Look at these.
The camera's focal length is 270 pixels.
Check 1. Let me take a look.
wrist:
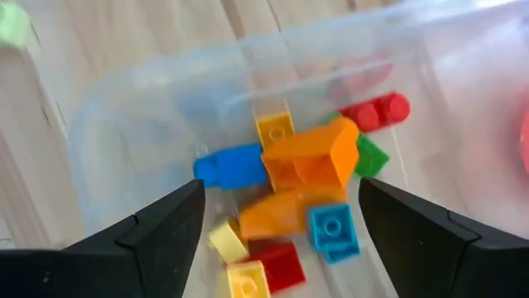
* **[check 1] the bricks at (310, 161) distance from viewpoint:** 19.8 cm
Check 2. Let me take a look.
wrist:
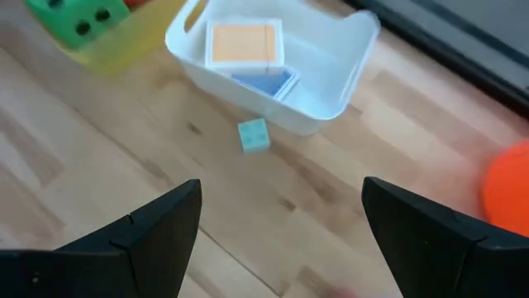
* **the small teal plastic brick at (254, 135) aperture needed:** 3.3 cm
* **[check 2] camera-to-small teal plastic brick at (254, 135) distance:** 31.1 cm
